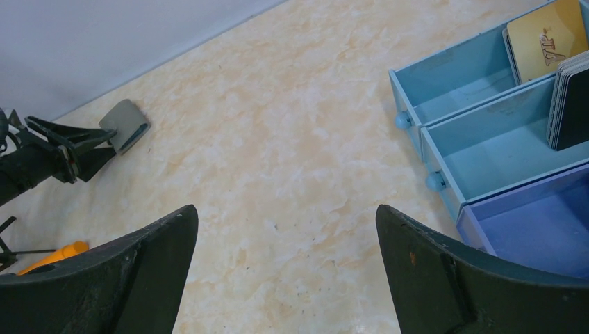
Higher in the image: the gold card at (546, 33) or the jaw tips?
the gold card at (546, 33)
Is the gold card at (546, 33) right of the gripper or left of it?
right
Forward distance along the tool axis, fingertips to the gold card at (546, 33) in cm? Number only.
18.2
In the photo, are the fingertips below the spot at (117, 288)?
no
